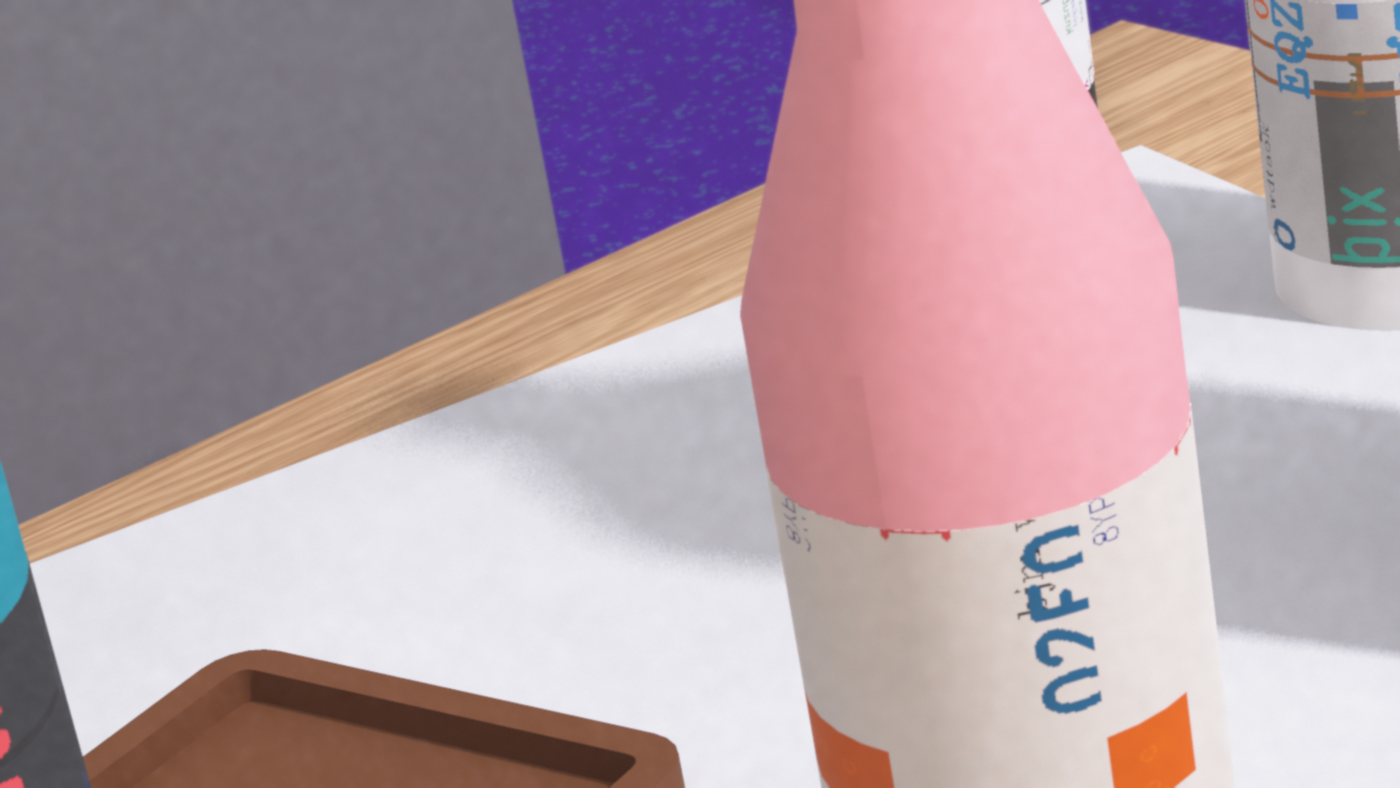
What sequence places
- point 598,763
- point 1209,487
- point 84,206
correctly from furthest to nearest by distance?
point 84,206, point 1209,487, point 598,763

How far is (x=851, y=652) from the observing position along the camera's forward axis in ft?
1.61

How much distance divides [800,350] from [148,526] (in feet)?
1.11

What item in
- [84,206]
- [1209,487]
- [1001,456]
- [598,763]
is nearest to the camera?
[1001,456]

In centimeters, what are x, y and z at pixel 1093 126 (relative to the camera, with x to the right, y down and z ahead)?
(5.2, -3.6, 47.4)

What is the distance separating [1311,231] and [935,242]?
1.064 feet

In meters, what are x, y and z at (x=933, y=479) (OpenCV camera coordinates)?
(0.031, 0.011, 0.471)

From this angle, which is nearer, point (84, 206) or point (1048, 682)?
point (1048, 682)

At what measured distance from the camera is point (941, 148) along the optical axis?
0.46 meters

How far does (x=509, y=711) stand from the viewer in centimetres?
66.2

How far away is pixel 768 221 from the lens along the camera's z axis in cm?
48.0

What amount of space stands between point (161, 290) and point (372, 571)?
0.46 metres

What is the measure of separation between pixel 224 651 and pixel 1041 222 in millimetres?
305

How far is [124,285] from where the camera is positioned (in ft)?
3.87

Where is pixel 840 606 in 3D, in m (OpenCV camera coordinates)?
(0.019, 0.029, 0.489)

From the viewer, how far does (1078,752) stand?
489 millimetres

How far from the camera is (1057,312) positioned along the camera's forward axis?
46.5cm

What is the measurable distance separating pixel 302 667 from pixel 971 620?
0.24m

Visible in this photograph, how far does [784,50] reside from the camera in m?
3.09

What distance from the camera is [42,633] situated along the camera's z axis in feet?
1.62

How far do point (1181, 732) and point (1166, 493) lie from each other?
0.04 m

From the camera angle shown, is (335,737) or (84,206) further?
(84,206)

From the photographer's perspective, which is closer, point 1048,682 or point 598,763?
point 1048,682
